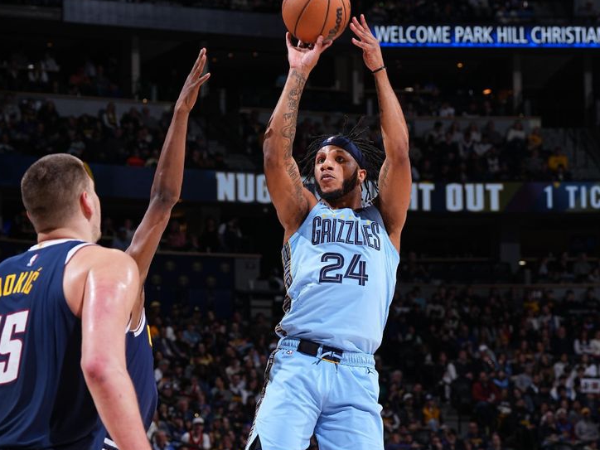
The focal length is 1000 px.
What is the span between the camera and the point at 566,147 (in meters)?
29.5

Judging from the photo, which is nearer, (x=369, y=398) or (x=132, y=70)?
(x=369, y=398)

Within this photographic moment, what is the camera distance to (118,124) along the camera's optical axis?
25.6 m

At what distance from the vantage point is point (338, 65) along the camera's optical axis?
31.6m

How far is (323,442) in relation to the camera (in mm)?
5350

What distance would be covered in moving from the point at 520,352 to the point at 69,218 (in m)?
18.9

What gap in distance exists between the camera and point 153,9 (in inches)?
1085

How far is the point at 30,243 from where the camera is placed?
22.3m

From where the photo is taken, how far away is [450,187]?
2639 cm

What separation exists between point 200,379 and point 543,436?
6.32 m

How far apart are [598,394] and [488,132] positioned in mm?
10657

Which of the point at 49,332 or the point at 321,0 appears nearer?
the point at 49,332

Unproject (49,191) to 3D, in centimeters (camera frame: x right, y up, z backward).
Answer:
(-82, 11, -325)

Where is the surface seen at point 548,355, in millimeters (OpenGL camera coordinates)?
(5444, -2854, -21800)

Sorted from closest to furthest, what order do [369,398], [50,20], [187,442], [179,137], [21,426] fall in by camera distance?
[21,426]
[179,137]
[369,398]
[187,442]
[50,20]

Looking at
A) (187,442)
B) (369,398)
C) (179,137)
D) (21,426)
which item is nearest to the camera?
(21,426)

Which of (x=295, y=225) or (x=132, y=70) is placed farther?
(x=132, y=70)

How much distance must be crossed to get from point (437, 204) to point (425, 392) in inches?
293

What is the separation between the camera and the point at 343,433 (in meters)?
5.32

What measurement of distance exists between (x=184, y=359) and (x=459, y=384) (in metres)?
5.53

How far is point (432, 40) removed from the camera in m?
29.0

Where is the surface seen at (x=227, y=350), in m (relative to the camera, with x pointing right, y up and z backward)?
(-1.38, -2.40, -18.97)

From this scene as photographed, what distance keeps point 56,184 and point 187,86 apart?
1.49 meters
